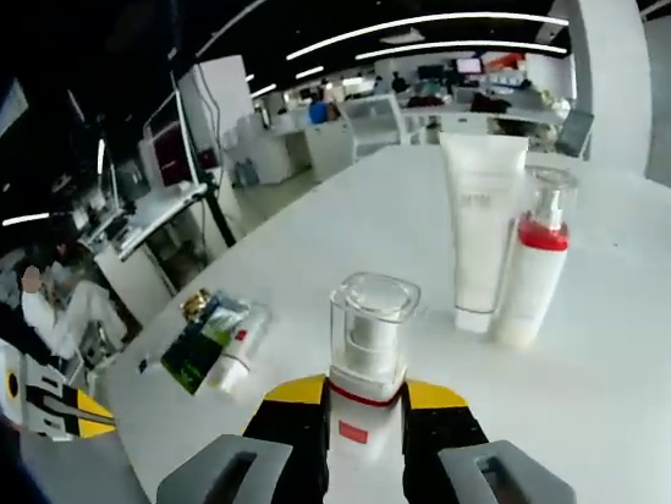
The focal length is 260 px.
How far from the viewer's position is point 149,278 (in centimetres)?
138.0

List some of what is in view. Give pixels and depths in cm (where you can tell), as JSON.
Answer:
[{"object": "red collar", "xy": [543, 236], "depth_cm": 12.8}, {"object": "red band", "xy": [363, 399]}, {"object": "white tube", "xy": [482, 218], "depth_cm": 15.7}, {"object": "white table", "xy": [645, 359]}]

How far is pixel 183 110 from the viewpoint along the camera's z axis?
1.424 ft

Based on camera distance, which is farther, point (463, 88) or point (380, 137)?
point (463, 88)

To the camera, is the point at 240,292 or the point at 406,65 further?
the point at 406,65

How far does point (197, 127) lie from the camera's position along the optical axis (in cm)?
354.0

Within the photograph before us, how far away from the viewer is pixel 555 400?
0.433ft

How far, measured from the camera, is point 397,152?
868mm

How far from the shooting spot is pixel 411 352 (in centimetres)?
22.8

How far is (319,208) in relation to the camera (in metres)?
0.57

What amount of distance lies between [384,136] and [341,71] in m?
3.92

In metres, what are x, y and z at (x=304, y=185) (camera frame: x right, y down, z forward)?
(-0.387, -0.819, 3.117)

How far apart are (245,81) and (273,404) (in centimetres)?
501.7

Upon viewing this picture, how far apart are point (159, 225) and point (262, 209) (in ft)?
7.81

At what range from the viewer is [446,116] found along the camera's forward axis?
1811 millimetres

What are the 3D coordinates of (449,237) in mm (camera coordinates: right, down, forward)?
(171, -22, 366)

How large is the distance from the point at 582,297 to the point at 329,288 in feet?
1.08

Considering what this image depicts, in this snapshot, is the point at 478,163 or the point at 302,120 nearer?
the point at 478,163
